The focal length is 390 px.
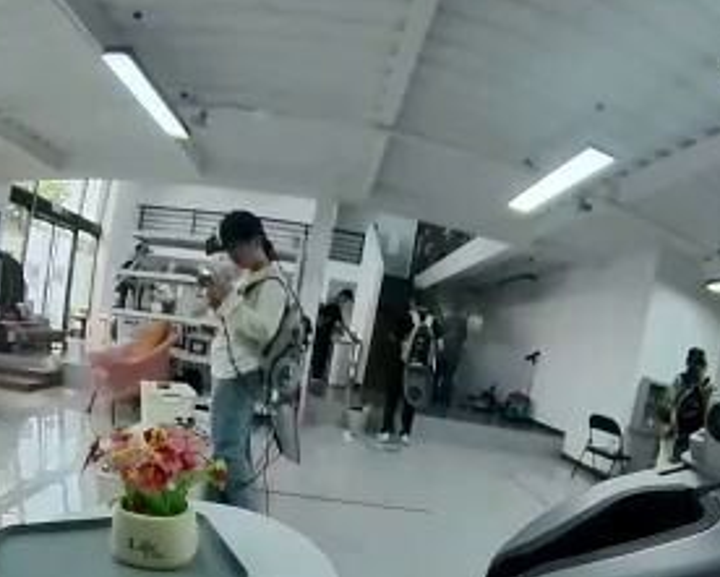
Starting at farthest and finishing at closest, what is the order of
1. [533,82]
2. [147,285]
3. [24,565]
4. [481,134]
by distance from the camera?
[147,285]
[481,134]
[533,82]
[24,565]

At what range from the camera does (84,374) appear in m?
4.061

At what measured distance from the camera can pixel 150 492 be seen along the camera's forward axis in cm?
40.0

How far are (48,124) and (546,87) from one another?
4.452 meters

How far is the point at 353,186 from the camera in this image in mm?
4710

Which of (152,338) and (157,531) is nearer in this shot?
(157,531)

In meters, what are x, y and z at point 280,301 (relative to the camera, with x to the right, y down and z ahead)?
(-0.334, 0.047, 1.683)

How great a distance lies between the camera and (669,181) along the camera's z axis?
2869 mm

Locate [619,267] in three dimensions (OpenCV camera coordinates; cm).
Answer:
(320.3, -43.5, 457.7)

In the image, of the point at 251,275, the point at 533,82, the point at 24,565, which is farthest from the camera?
the point at 533,82

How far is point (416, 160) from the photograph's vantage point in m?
3.989

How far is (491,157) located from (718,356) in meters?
3.910

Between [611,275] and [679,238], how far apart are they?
1022 mm

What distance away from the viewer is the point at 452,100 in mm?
2936

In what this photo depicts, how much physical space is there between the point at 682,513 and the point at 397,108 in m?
3.187

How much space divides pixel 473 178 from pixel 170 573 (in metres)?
4.212

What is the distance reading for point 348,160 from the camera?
418.8 centimetres

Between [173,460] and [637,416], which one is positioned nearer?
[173,460]

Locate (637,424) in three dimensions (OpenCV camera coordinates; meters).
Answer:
(3.218, 1.345, 3.786)

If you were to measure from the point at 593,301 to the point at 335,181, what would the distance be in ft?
11.623

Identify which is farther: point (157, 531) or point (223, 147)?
point (223, 147)

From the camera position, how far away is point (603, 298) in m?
4.680

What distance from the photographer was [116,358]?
3.015 metres
